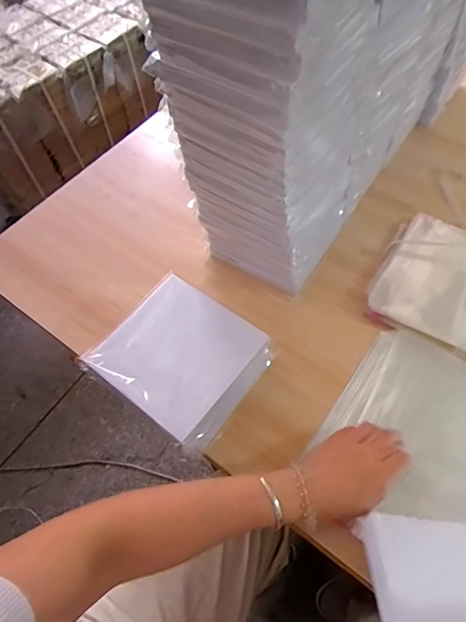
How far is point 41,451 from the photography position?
4.444ft

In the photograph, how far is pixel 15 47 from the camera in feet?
4.575

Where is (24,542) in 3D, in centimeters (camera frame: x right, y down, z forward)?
(-16.1, 17.9, 33.4)

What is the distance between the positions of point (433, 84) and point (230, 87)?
0.491 metres

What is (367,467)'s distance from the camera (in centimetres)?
43.7

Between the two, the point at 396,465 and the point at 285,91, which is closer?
the point at 285,91

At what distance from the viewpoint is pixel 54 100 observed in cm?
128.2

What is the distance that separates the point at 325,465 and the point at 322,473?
0.012 metres

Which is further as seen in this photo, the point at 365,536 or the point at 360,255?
the point at 360,255

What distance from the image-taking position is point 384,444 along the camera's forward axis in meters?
0.450

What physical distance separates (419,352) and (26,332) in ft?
4.534

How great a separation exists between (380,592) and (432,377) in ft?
0.832

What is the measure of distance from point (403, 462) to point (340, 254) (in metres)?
0.319

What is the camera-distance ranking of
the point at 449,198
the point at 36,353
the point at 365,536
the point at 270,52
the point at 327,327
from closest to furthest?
the point at 270,52, the point at 365,536, the point at 327,327, the point at 449,198, the point at 36,353

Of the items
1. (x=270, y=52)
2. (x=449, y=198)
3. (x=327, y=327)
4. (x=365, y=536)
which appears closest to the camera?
(x=270, y=52)

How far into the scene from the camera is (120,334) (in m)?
0.503

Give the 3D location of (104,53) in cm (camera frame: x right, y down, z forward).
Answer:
(-39.6, -79.3, 133.2)

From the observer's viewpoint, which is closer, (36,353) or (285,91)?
(285,91)

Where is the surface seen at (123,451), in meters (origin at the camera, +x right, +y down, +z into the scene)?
(-0.334, 0.429, 1.322)

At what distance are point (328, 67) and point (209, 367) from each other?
1.015 ft

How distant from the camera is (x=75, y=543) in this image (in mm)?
345

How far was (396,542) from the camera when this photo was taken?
401mm

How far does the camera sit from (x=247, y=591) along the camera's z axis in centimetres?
52.7
